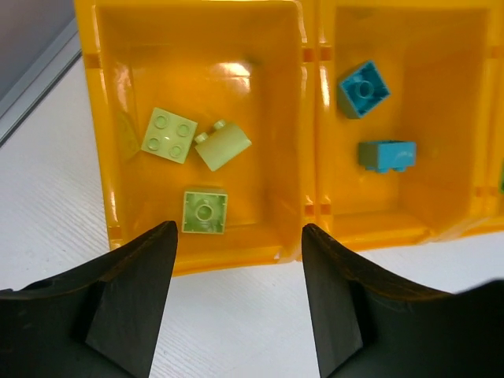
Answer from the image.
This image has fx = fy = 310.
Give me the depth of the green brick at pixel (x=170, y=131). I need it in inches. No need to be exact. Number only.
8
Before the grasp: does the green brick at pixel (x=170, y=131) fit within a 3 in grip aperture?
yes
